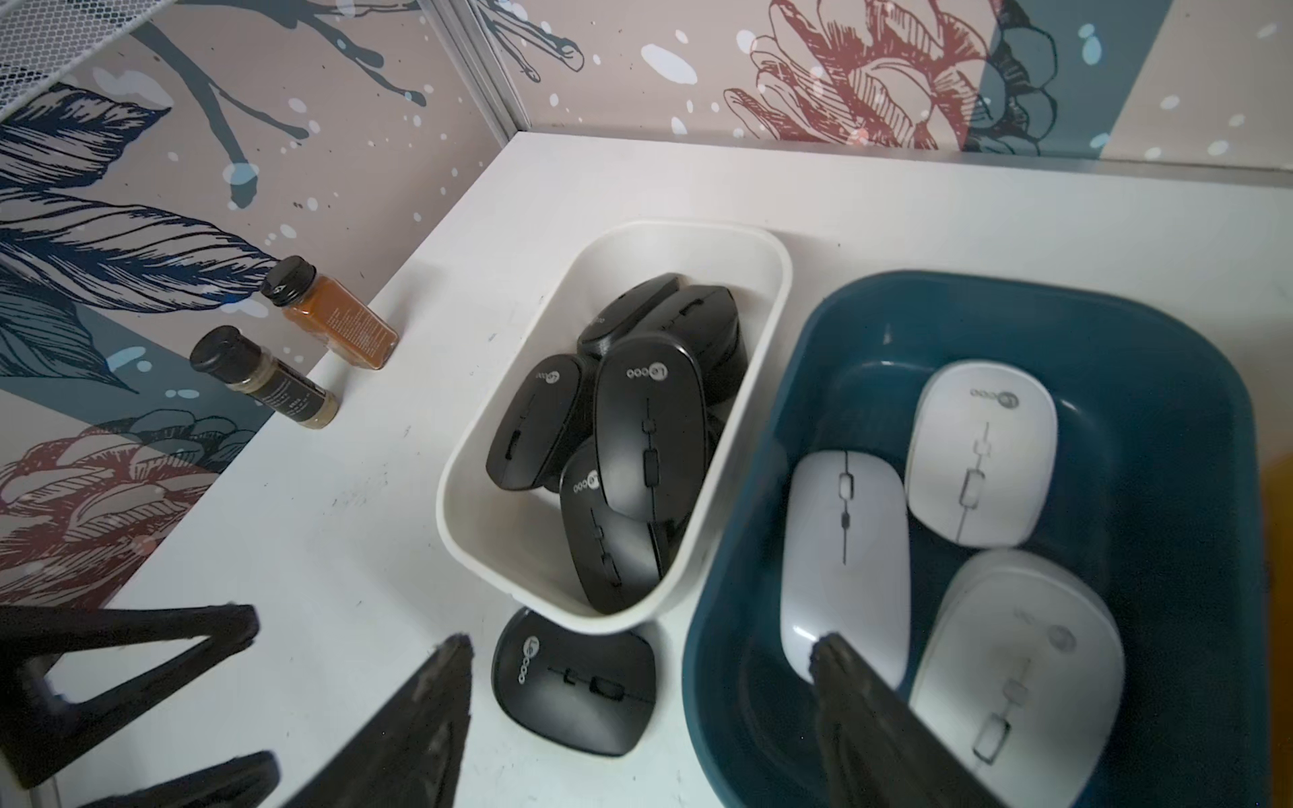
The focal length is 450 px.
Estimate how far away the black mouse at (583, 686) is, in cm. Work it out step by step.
Actual span ≈ 8.9 cm
Endpoints: (493, 666), (654, 703)
Span in the image = √((654 − 493)² + (703 − 666)²) = 165 px
Distance = focal length × actual span / span in the image = 450 × 8.9 / 165 = 24.3 cm
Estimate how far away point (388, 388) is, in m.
0.44
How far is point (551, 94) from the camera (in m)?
0.58
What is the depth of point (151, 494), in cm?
46.8
